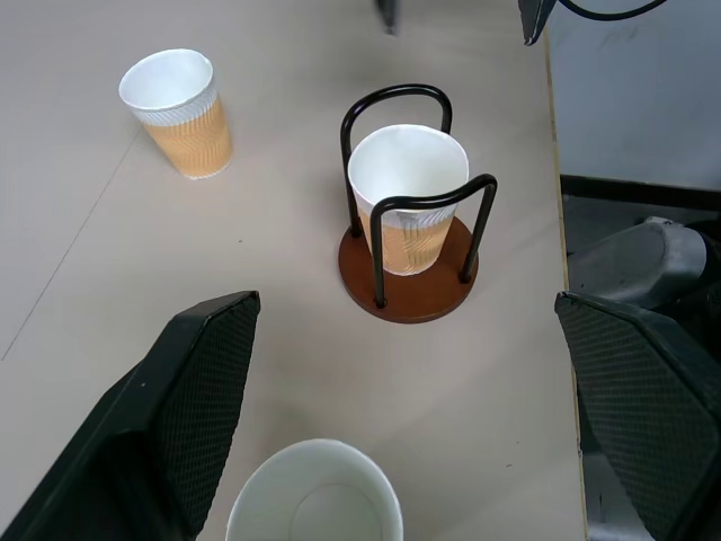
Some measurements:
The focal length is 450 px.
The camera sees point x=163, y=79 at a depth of 360 millimeters.
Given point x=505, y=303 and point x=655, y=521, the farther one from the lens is point x=505, y=303.
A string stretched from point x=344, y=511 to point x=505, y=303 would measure 174 millimeters.
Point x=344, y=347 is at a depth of 313 millimeters.
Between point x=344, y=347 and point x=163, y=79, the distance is 263 millimeters.
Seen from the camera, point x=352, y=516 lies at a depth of 251 millimeters.
